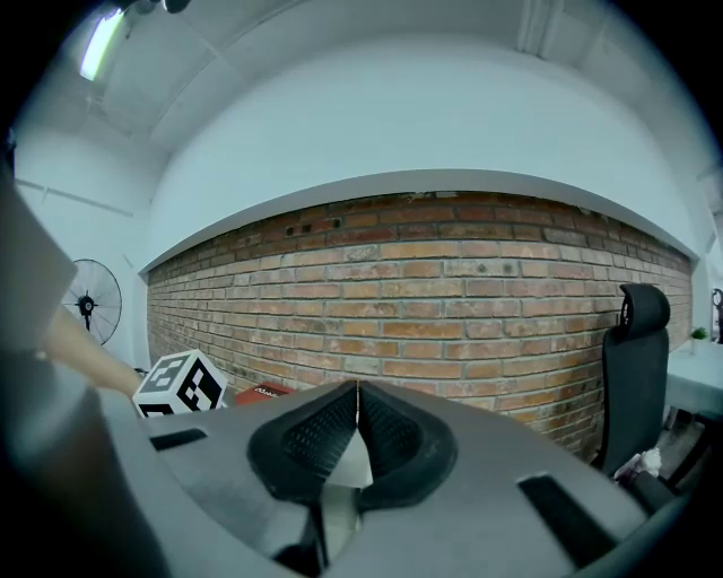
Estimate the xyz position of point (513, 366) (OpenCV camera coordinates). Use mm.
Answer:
(439, 214, 374)

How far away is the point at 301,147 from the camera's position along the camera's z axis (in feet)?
1.45

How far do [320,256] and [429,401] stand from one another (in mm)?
535

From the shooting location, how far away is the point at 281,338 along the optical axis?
22.45 inches

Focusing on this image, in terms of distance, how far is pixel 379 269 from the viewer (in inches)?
19.63

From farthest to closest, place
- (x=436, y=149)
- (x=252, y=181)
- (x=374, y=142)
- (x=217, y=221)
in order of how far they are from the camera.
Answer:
(x=217, y=221) → (x=252, y=181) → (x=374, y=142) → (x=436, y=149)

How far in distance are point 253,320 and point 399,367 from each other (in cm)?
57.0

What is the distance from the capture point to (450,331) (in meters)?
0.43

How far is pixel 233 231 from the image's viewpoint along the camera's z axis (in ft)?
2.26

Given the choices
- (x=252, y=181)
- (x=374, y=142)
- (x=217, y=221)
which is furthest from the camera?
(x=217, y=221)

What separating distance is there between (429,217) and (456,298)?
25.2cm

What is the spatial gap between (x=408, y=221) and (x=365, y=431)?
1.689 feet

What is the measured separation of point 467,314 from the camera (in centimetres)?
42.5

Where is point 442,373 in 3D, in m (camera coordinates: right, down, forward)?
(0.227, 0.228, 0.430)

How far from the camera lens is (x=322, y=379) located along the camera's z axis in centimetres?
52.0

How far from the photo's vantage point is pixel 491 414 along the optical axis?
0.06m

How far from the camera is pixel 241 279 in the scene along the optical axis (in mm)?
648

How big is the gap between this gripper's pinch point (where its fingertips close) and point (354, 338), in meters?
0.41

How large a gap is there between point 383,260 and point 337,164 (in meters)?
0.30

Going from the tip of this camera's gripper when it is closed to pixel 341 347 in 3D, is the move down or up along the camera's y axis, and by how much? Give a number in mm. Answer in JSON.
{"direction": "down", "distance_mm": 116}

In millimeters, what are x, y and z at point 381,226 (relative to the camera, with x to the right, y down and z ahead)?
(61, -204, 505)

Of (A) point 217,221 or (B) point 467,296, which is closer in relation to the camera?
(B) point 467,296

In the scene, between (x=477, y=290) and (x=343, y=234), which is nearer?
(x=477, y=290)

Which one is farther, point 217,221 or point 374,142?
point 217,221

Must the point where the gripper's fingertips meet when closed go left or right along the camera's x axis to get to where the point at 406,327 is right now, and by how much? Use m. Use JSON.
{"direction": "right", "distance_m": 0.132}

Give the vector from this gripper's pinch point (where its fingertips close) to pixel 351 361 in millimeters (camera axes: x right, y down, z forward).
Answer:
(-23, 159, 393)

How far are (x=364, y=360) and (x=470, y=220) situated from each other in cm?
52.6
